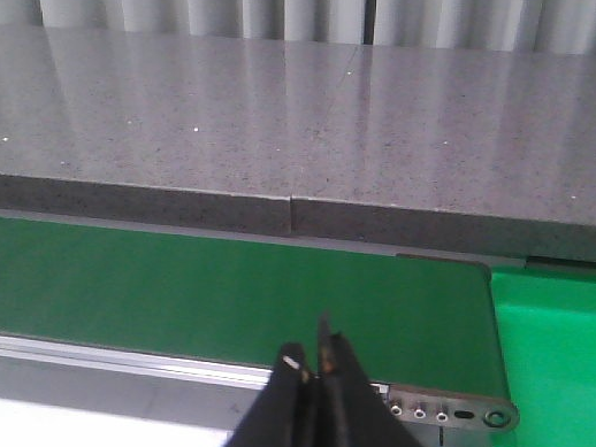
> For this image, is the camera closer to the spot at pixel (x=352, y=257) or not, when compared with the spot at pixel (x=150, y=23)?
yes
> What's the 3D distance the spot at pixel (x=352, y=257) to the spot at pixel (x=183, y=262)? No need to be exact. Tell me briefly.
~15 cm
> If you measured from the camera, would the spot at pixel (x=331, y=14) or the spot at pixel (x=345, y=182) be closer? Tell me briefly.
Looks like the spot at pixel (x=345, y=182).
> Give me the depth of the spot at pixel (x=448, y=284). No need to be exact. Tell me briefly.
46 cm.
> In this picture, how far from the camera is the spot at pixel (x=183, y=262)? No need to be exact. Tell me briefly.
That's 48 cm.
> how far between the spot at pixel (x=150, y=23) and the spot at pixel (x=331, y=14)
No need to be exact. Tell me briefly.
Straight line: 36 cm.
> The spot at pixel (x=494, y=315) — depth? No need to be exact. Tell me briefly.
Somewhere near 43 cm.
